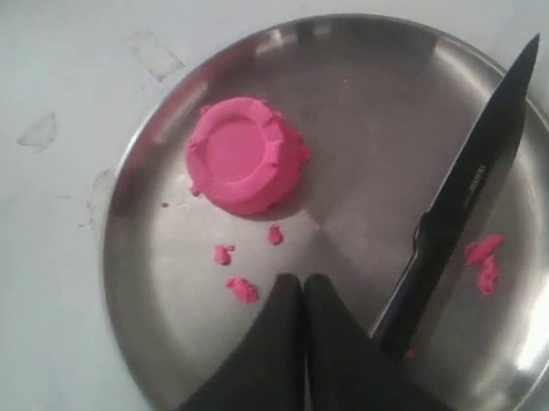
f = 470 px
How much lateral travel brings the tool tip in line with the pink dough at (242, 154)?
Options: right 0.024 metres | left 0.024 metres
left 0.024 metres
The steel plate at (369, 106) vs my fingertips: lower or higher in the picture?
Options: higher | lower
higher
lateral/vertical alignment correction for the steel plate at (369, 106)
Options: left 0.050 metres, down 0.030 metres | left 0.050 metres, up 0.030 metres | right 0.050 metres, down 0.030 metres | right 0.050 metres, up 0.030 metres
right 0.050 metres, up 0.030 metres
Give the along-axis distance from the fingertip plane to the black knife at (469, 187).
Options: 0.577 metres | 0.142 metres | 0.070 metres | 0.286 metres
0.142 metres
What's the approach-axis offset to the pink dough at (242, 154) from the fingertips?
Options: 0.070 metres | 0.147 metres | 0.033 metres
0.147 metres
